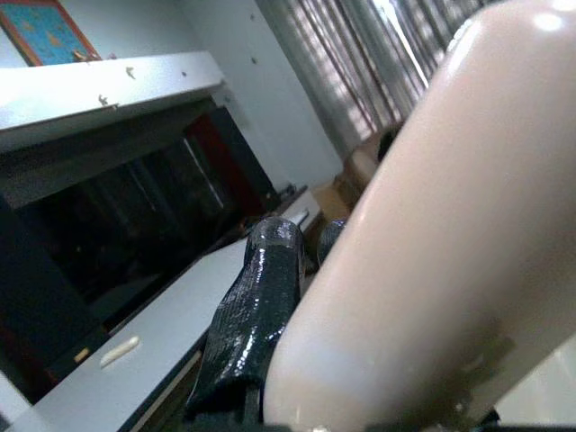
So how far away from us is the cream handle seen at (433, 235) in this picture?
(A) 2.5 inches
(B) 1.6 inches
A
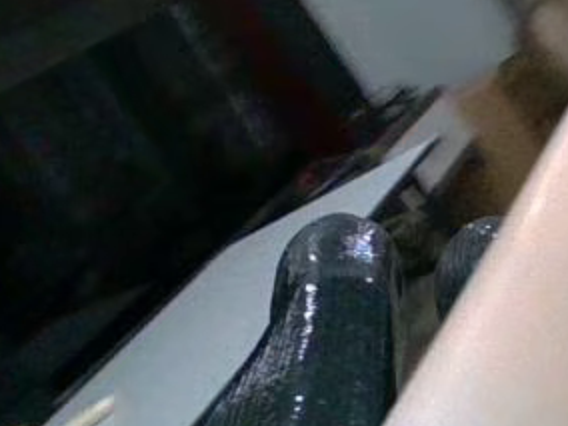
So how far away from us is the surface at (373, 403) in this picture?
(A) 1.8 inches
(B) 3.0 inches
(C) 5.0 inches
B
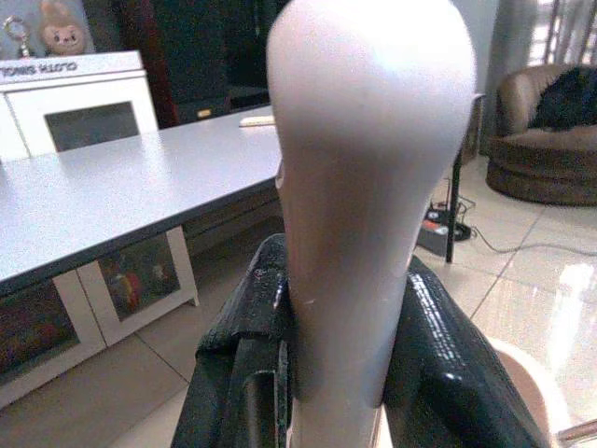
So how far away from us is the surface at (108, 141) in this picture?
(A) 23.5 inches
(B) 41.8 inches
B
